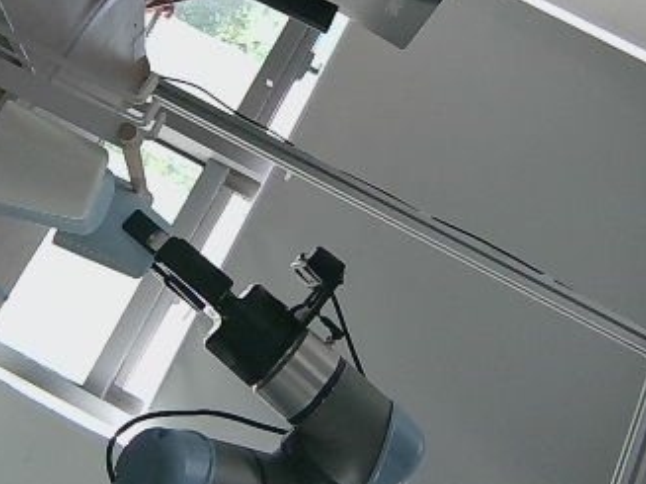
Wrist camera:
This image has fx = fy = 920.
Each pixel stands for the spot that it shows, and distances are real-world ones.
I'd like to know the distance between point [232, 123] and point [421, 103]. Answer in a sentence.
The distance is about 1.47 meters.
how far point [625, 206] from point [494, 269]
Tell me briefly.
Around 1.53 meters, point to point.
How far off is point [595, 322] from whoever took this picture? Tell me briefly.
Maybe 1.43 meters.
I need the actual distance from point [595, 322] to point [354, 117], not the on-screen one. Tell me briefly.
Roughly 1.44 meters in a straight line.
